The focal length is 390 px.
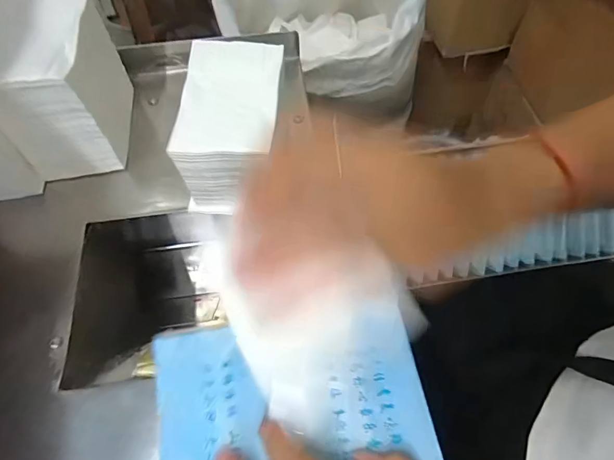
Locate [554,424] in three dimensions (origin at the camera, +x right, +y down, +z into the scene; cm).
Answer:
(18.3, 14.4, 29.2)

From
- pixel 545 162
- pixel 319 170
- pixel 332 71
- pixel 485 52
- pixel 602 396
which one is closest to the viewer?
pixel 545 162

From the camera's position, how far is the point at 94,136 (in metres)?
0.301

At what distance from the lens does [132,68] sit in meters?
0.392

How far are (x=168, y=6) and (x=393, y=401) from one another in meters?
1.445

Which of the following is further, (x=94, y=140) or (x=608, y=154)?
(x=94, y=140)

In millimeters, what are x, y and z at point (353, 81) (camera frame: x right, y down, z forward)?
(77, -246, 654)

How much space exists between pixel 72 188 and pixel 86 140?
0.067 meters

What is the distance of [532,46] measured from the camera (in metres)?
0.750

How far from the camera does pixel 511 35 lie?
89.3 cm

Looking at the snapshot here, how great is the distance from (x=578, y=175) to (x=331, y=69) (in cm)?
44.4

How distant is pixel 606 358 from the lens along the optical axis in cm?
30.3

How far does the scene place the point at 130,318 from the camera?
417 mm

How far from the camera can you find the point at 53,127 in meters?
0.288

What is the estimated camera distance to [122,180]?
0.356 meters

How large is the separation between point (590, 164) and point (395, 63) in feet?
1.339

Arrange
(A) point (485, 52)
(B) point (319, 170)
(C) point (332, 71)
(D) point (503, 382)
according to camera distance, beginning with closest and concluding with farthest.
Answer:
(B) point (319, 170) < (D) point (503, 382) < (C) point (332, 71) < (A) point (485, 52)

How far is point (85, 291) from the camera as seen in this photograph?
15.70 inches

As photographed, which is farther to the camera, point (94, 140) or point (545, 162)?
point (94, 140)

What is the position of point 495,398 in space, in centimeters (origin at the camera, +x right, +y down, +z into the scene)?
(17.7, 15.9, 37.1)

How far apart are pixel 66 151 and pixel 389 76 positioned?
0.499 meters

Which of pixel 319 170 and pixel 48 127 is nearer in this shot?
pixel 319 170

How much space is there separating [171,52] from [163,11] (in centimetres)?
112.6
